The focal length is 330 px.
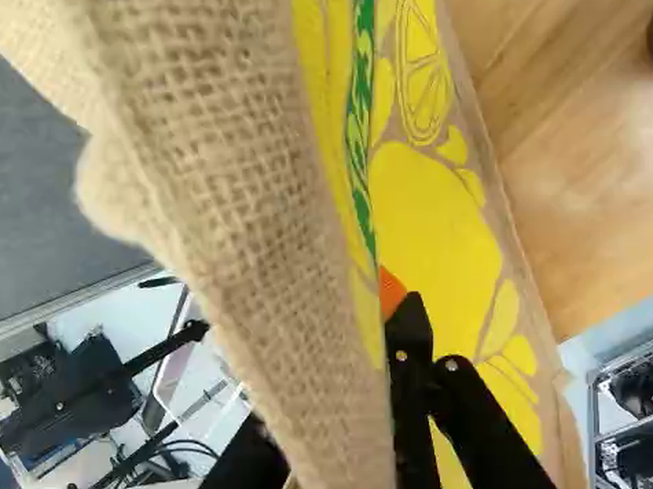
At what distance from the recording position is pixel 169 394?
997 mm

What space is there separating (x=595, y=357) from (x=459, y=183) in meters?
1.049

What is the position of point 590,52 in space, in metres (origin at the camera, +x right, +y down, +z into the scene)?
(0.210, -0.154, 0.225)

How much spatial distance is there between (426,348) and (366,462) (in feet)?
0.208

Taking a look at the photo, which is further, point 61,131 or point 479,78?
point 61,131

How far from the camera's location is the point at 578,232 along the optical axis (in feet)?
0.902

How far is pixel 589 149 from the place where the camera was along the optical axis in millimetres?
248

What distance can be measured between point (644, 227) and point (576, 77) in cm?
14.0

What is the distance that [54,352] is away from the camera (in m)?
4.928

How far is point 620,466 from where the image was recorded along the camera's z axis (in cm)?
64.8

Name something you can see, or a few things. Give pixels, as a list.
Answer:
- bag [213,91]

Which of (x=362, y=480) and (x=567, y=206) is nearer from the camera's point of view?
(x=362, y=480)

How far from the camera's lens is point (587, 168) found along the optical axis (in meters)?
0.253

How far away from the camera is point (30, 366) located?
4.761m

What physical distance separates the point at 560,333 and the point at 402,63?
30.9 centimetres

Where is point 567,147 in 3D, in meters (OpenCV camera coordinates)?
(0.212, -0.085, 0.258)

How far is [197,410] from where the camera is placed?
100.5 centimetres

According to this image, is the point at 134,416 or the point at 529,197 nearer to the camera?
the point at 529,197
